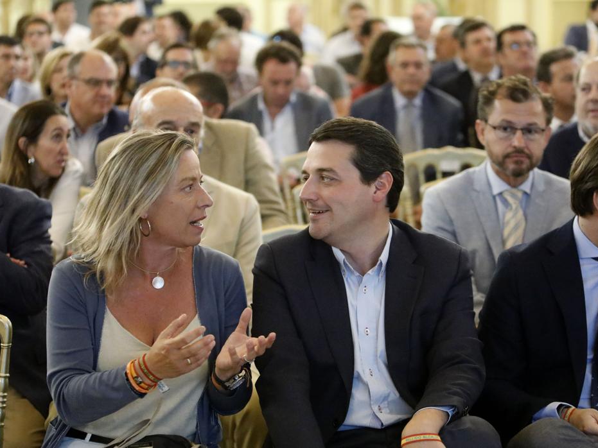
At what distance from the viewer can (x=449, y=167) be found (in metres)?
5.04

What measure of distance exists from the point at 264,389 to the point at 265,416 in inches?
2.9

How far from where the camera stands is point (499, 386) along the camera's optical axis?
2.89 metres

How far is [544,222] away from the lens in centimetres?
378

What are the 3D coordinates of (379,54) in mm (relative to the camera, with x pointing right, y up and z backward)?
(681, 1423, -8264)

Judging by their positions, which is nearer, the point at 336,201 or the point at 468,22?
the point at 336,201

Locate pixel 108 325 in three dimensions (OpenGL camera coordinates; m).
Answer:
(-0.51, -0.27, -2.66)

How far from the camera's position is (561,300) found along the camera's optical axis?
9.33ft

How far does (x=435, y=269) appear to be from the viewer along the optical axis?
2.79 m

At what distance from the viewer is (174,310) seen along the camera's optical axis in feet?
8.89

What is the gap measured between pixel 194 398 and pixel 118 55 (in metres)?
4.57

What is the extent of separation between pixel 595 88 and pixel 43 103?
2653 millimetres

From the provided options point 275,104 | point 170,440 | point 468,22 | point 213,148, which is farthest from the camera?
point 468,22

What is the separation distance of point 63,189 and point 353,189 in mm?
2032

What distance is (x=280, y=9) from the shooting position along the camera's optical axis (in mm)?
15021

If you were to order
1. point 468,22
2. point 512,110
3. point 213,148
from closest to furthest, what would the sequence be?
point 512,110 < point 213,148 < point 468,22

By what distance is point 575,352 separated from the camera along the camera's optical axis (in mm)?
2821

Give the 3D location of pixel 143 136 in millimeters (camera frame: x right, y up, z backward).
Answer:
(-424, 239, -2694)

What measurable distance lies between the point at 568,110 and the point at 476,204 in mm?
2543

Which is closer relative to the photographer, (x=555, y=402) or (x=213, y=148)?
(x=555, y=402)

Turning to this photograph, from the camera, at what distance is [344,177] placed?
276cm

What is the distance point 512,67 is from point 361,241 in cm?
484
